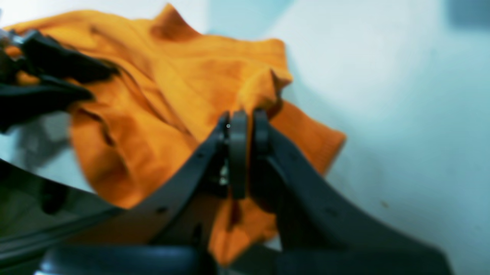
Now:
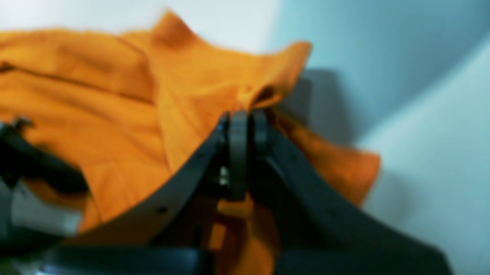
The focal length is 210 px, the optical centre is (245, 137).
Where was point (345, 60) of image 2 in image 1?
out of view
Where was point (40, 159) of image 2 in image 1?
[65, 54]
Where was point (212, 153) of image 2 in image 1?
on the gripper
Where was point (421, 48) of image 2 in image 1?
out of view
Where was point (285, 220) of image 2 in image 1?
on the gripper
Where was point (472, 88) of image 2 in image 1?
out of view
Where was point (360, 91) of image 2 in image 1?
out of view
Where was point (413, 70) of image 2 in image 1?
out of view
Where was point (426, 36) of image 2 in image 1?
out of view
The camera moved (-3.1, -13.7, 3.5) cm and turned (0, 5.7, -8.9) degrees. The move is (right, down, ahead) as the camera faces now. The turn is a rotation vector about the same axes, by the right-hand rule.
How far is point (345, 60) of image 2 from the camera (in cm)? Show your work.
Match in image 1: out of view, so can't triangulate
Depth by eye ≈ 16.3 cm
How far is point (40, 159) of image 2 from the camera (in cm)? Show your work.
Match in image 1: (65, 54)
Lens distortion: small
With the camera's turn undone = (65, 54) rotated by (0, -5.7, 8.9) degrees = (43, 15)
Parallax in y = 15 − 159 = -144 px
Pixels from centre = 15 − 137 = -122 px
Depth = (focal length × move down − pixels from centre × move ahead) / parallax = (210 × (-13.7) − (-122) × 3.5) / (-144) = (-2877 − (-427)) / (-144) = -2450 / (-144) = 17.0 cm
